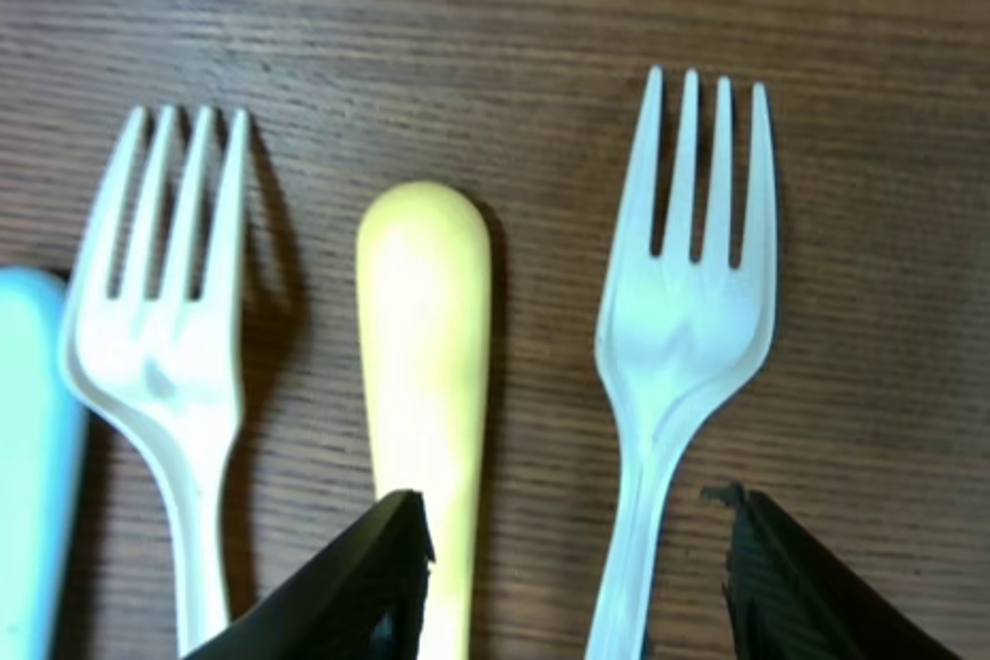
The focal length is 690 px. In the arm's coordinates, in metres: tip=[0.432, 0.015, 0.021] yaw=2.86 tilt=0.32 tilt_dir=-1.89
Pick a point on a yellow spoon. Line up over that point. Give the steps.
Yellow spoon: pixel (424, 294)
Spot straight below the gripper: (576, 440)
Error right in the picture ~ -0.025 m
Error up in the picture ~ 0.028 m
Picture right, in the arm's axes = (cos(yaw), sin(yaw)) = (cos(2.86), sin(2.86)) = (-0.961, 0.278)
Picture up, in the arm's axes = (-sin(yaw), cos(yaw)) = (-0.278, -0.961)
Move = error right * picture right + error up * picture up = -0.025 * (-0.961, 0.278) + 0.028 * (-0.278, -0.961) = (0.016, -0.034) m
New position = tip + move = (0.432, 0.015) + (0.016, -0.034) = (0.448, -0.019) m
Length of the move = sqrt(0.016**2 + (-0.034)**2) = 0.038 m
Lined up already (within 0.02 m)? 0.038 >= 0.02, so no
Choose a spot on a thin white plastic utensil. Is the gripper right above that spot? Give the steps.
Thin white plastic utensil: pixel (684, 318)
Spot straight below the gripper: (576, 440)
Error right in the picture ~ 0.018 m
Error up in the picture ~ 0.025 m
Picture right, in the arm's axes = (cos(yaw), sin(yaw)) = (cos(2.86), sin(2.86)) = (-0.961, 0.278)
Picture up, in the arm's axes = (-sin(yaw), cos(yaw)) = (-0.278, -0.961)
Move = error right * picture right + error up * picture up = 0.018 * (-0.961, 0.278) + 0.025 * (-0.278, -0.961) = (-0.024, -0.019) m
New position = tip + move = (0.432, 0.015) + (-0.024, -0.019) = (0.408, -0.004) m
Length of the move = sqrt((-0.024)**2 + (-0.019)**2) = 0.031 m
Lined up (within 0.02 m)? 0.031 >= 0.02, so no
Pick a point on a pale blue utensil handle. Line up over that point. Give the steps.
Pale blue utensil handle: pixel (18, 418)
Spot straight below the gripper: (576, 440)
Error right in the picture ~ -0.094 m
Error up in the picture ~ 0.006 m
Picture right, in the arm's axes = (cos(yaw), sin(yaw)) = (cos(2.86), sin(2.86)) = (-0.961, 0.278)
Picture up, in the arm's axes = (-sin(yaw), cos(yaw)) = (-0.278, -0.961)
Move = error right * picture right + error up * picture up = -0.094 * (-0.961, 0.278) + 0.006 * (-0.278, -0.961) = (0.089, -0.032) m
New position = tip + move = (0.432, 0.015) + (0.089, -0.032) = (0.521, -0.017) m
Length of the move = sqrt(0.089**2 + (-0.032)**2) = 0.095 m
Lined up already (within 0.02 m)? 0.095 >= 0.02, so no
